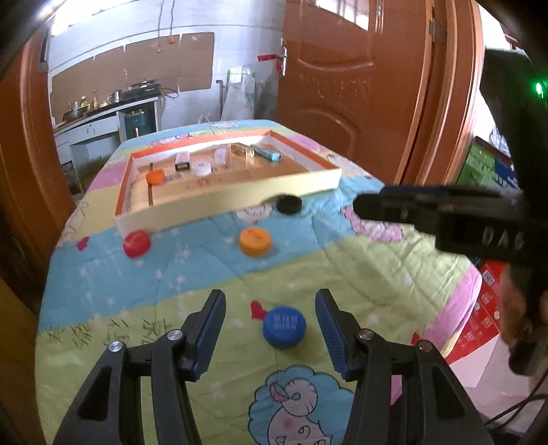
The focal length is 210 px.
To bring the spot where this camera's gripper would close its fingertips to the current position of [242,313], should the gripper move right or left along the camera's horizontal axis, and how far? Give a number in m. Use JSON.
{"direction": "left", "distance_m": 0.022}

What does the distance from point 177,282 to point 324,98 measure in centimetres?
88.3

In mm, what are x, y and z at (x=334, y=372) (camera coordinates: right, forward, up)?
(42, 117, -90)

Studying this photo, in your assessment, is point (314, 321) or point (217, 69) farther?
point (217, 69)

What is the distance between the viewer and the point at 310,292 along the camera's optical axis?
16.5 centimetres

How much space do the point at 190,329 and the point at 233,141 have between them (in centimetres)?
39.9

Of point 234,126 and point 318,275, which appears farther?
point 234,126

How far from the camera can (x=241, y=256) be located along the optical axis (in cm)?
19.1

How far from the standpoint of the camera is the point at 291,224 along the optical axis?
228mm

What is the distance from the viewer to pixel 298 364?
0.122m

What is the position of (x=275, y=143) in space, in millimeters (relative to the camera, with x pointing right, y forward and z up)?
(6, 410, 201)

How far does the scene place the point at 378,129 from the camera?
21.76 inches

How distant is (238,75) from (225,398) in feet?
7.848

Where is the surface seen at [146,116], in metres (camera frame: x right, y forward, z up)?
(-1.020, 1.266, 1.000)

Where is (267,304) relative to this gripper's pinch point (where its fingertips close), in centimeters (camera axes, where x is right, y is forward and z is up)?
(-0.3, 2.6, -1.5)

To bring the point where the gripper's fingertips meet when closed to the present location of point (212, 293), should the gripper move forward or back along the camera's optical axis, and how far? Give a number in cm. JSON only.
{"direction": "back", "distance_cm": 2.0}

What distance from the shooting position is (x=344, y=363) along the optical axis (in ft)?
0.217

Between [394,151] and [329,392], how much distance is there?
66.3 cm

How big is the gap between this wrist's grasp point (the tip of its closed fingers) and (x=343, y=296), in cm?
7.0

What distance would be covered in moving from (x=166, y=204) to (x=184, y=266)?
67 mm

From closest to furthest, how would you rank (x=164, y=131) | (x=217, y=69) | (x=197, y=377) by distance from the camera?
(x=197, y=377) → (x=164, y=131) → (x=217, y=69)

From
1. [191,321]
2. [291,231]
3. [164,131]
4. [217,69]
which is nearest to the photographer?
[191,321]

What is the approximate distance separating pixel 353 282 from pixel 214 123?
0.657m

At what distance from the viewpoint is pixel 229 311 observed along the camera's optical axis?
0.489 ft

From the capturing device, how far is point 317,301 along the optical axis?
115mm

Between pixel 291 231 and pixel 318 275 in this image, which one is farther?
pixel 291 231

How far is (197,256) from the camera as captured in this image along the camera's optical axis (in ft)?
0.608
